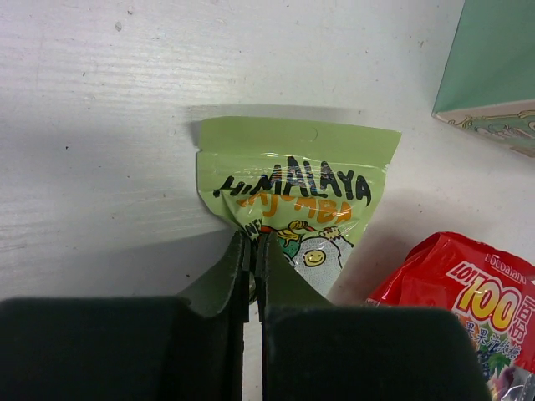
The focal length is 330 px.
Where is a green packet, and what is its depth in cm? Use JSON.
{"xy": [299, 180], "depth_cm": 14.7}
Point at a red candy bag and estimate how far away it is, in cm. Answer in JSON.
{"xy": [456, 273], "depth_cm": 17.6}
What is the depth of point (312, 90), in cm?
15.8
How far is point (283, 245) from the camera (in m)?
0.150
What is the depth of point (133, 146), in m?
0.123
